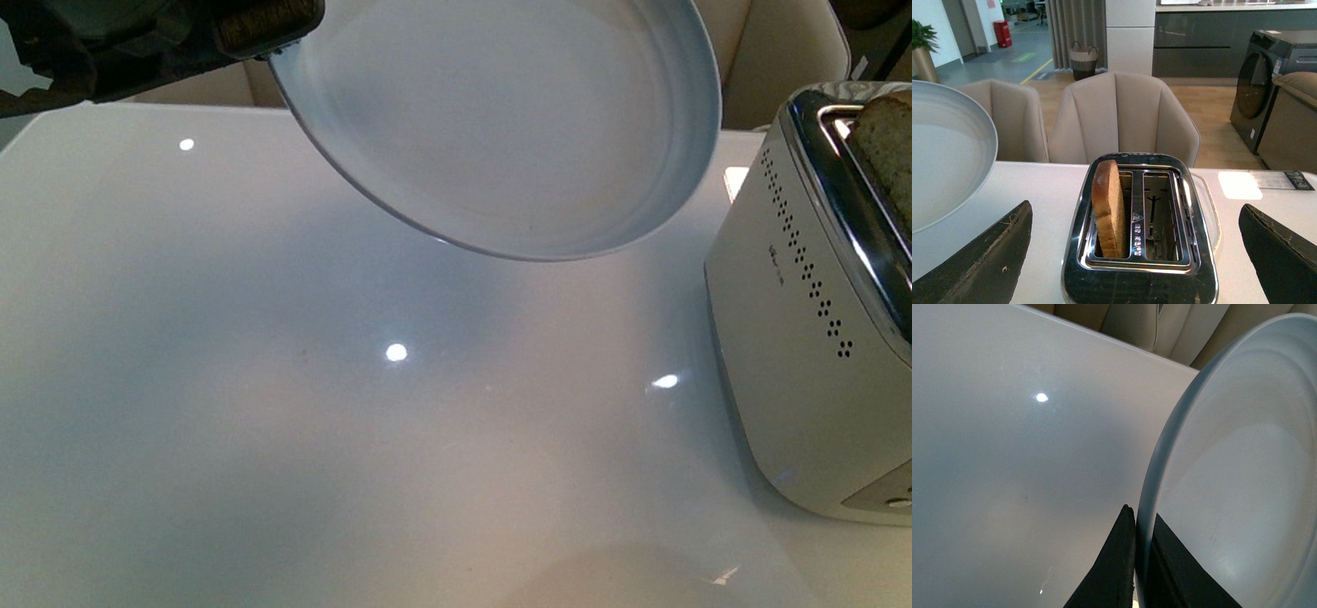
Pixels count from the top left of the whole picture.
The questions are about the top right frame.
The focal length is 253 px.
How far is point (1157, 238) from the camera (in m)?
0.45
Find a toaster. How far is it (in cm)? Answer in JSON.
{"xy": [1200, 254], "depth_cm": 25.4}
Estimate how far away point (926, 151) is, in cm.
28.7
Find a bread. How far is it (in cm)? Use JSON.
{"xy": [1109, 210], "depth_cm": 26.8}
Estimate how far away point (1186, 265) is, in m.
0.25
